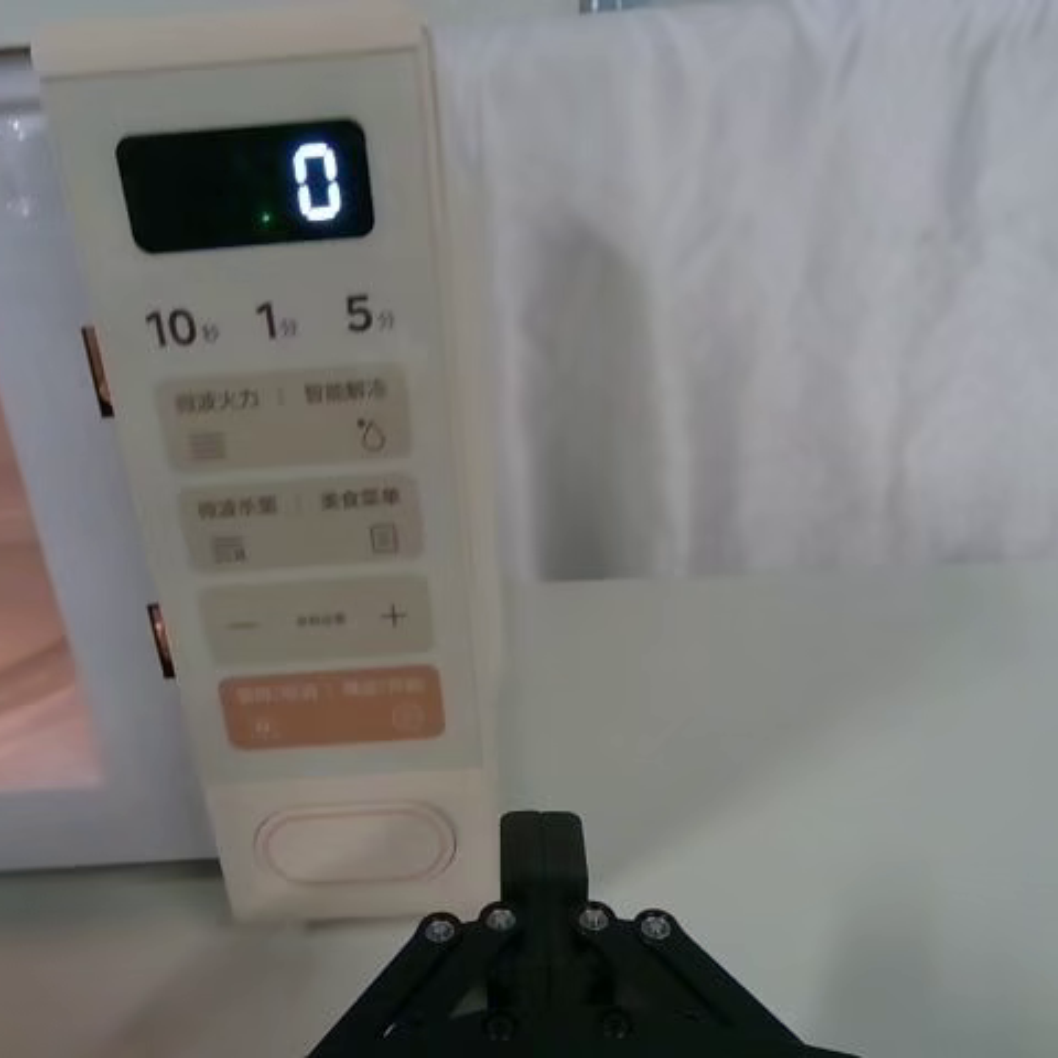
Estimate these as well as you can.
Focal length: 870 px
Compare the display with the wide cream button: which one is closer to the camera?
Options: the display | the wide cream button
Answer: the display
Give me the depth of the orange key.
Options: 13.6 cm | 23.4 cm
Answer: 23.4 cm
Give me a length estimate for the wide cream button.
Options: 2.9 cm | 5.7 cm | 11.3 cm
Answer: 5.7 cm
